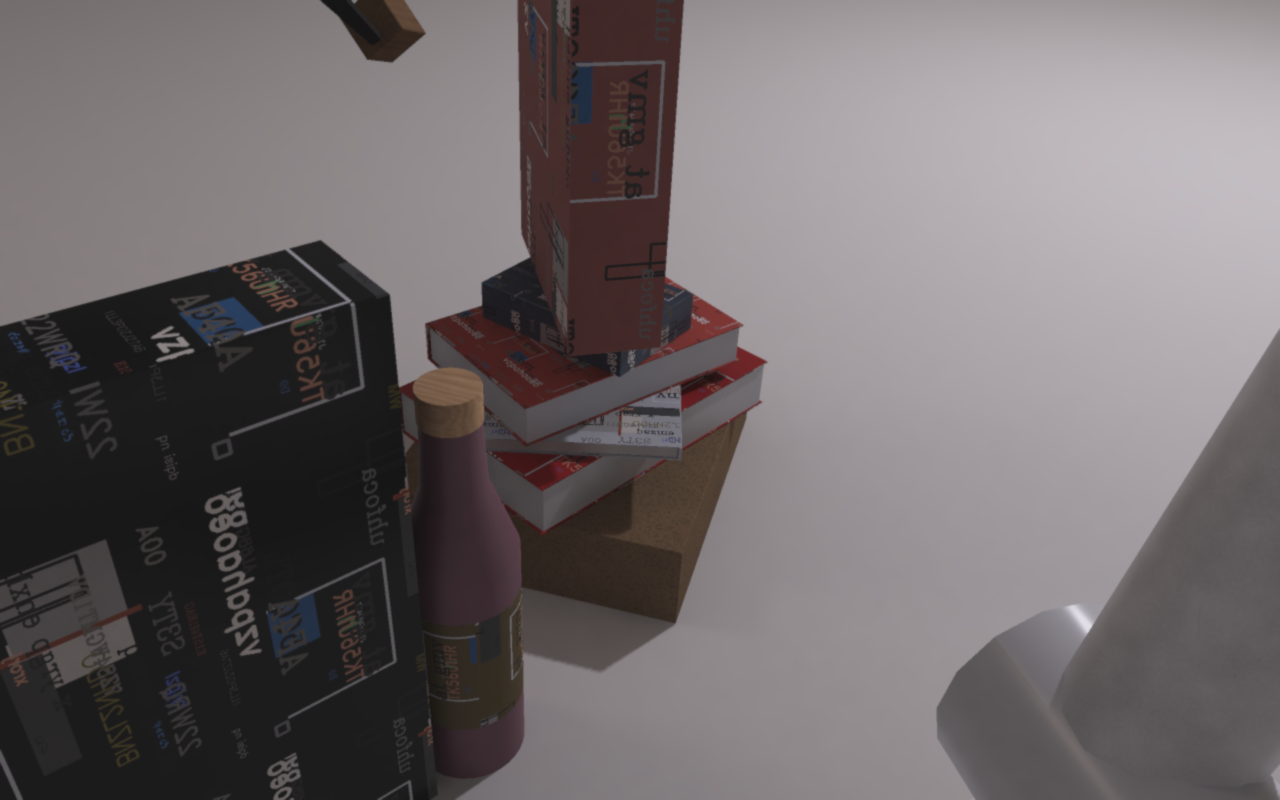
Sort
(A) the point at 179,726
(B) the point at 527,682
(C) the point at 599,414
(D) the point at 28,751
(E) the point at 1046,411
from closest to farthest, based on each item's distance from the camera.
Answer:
(D) the point at 28,751 < (A) the point at 179,726 < (B) the point at 527,682 < (C) the point at 599,414 < (E) the point at 1046,411

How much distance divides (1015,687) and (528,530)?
0.321 metres

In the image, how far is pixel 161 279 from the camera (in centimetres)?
100.4

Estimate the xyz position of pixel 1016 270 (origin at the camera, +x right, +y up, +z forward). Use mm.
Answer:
(388, 134, 1104)

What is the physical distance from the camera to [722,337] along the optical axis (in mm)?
713

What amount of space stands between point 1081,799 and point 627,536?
31.3cm

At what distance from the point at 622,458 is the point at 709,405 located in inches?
3.28

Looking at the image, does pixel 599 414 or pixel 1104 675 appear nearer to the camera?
pixel 1104 675

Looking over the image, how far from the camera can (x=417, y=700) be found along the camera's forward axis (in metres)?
0.513

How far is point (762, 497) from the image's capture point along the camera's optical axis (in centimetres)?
77.8

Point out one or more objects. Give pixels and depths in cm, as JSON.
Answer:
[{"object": "bottle", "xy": [466, 583], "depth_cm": 49.3}]

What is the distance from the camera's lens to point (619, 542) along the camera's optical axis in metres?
0.646

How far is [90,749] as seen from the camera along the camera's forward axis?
15.74 inches

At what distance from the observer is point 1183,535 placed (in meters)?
0.366

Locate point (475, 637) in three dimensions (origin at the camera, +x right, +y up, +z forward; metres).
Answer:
(-0.079, -0.114, 0.512)

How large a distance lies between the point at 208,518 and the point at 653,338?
304 mm

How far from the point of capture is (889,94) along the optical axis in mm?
1561

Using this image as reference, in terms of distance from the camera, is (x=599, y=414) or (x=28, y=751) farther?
(x=599, y=414)
